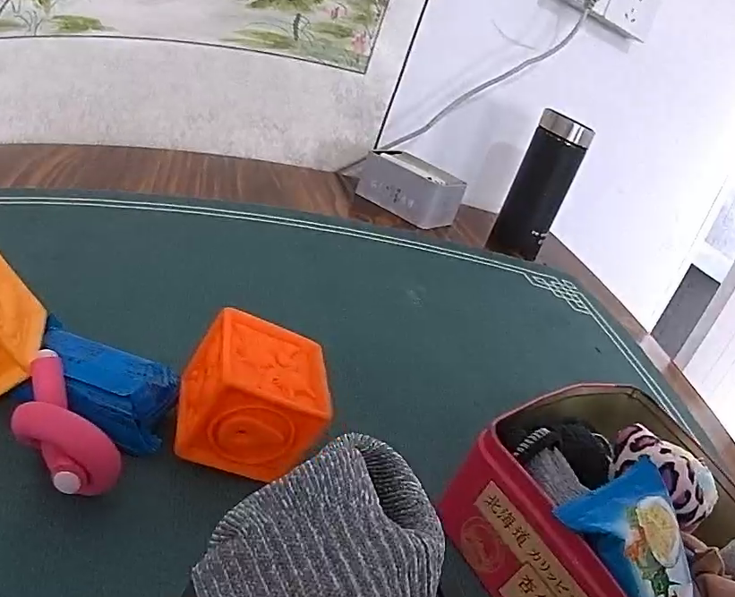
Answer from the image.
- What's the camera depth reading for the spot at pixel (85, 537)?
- 19.1 cm
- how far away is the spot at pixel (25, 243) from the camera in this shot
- 37.7 cm
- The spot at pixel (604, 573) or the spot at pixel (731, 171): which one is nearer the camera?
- the spot at pixel (604, 573)
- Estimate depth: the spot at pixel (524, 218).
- 68.4 cm
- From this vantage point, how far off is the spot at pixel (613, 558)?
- 18.9 cm
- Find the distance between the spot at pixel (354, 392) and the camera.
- 33.2 cm
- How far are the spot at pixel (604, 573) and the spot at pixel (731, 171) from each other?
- 99.3 cm
